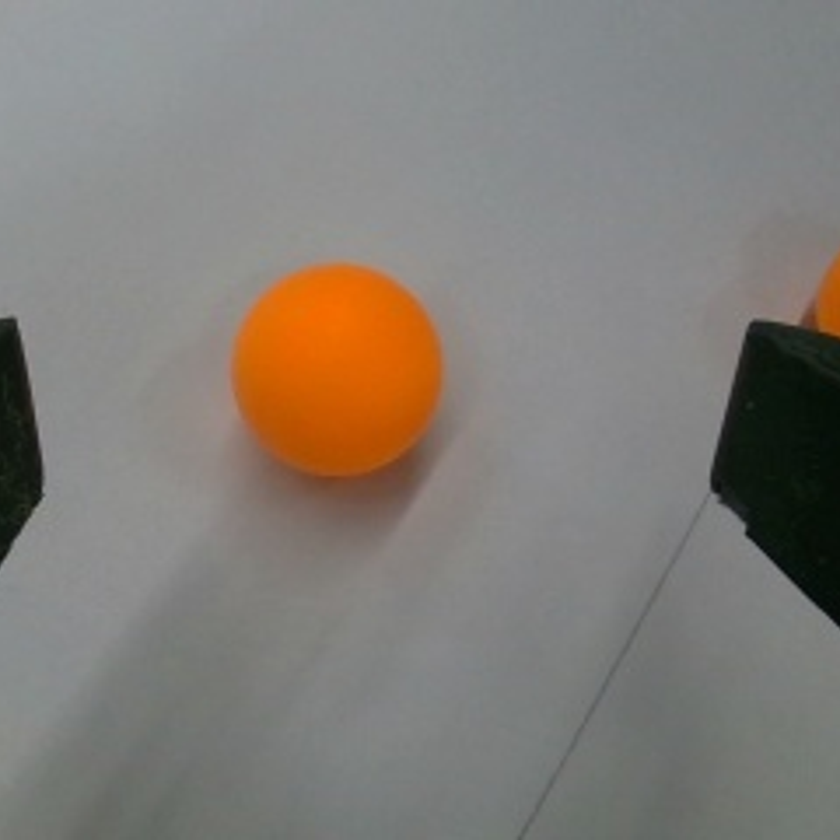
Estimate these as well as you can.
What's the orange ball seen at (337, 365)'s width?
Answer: 1.4 in.
